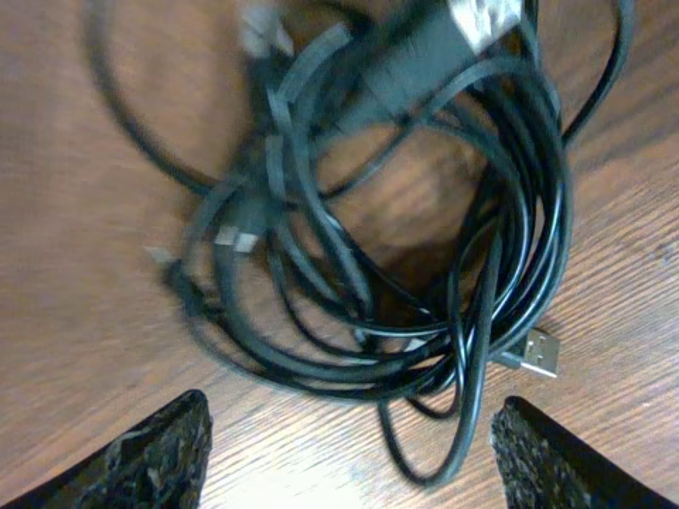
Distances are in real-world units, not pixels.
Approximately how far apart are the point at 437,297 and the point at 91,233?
0.394 ft

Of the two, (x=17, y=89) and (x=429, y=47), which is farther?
(x=17, y=89)

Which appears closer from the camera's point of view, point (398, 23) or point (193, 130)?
point (398, 23)

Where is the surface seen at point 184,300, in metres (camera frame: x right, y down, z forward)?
(-0.052, 0.016, 0.158)

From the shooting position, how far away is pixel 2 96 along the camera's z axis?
15.9cm

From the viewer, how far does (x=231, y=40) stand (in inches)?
5.66

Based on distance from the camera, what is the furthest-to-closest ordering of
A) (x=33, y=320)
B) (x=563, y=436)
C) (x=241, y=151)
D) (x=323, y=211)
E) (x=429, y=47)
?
(x=33, y=320) > (x=241, y=151) > (x=323, y=211) > (x=429, y=47) > (x=563, y=436)

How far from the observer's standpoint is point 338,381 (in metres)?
0.139

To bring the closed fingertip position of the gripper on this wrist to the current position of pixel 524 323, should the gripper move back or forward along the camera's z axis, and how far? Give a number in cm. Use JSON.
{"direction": "forward", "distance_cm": 3.3}

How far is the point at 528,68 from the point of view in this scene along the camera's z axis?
0.395ft

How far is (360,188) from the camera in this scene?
146 mm

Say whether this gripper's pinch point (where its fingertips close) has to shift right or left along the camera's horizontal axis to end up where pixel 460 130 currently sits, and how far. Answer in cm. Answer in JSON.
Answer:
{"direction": "right", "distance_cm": 3.0}

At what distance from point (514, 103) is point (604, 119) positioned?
32 mm

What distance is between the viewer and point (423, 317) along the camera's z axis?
14.7cm

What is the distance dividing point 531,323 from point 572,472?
0.221ft

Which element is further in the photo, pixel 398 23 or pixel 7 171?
pixel 7 171

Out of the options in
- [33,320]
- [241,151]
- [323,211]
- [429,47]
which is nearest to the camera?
[429,47]

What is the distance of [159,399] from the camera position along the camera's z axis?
6.71 inches

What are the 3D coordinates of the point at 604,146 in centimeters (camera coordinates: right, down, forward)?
(7.9, -3.2, 13.2)

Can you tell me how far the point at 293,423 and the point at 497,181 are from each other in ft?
0.353

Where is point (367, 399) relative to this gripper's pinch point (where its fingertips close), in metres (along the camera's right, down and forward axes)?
(0.005, 0.011, 0.046)

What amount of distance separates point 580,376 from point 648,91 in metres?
0.090

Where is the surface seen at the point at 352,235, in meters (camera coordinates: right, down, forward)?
(0.005, -0.006, 0.149)

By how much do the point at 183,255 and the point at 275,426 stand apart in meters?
0.068

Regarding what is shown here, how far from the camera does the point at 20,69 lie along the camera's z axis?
156mm

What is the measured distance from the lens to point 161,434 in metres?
0.074

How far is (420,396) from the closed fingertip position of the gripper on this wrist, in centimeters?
5.3
